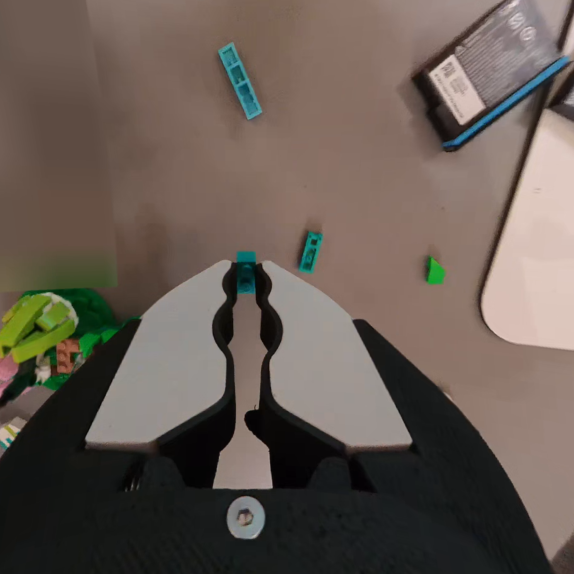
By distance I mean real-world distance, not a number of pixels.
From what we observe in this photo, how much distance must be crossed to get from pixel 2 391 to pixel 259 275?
152 mm

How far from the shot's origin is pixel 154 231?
0.597 feet

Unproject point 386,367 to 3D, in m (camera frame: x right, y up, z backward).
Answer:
(0.023, -0.019, -0.084)

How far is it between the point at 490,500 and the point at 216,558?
4.5 cm

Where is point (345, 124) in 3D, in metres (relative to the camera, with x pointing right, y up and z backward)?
(0.027, 0.083, -0.174)

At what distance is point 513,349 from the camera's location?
221 mm

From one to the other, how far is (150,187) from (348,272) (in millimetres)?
121

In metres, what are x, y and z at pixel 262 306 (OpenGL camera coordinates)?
(-0.009, -0.006, -0.102)

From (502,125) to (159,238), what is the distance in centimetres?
18.7

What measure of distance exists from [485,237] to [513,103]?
0.213 ft

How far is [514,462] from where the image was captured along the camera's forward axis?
0.248 metres

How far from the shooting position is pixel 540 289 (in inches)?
8.09

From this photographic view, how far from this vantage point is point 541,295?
207mm

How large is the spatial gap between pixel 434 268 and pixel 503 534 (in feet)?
0.507

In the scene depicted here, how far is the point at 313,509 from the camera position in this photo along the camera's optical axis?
5.2 cm

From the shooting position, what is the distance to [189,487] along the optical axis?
228 mm

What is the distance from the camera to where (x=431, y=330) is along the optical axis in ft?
0.700

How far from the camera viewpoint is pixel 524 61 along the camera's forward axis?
16.2 centimetres
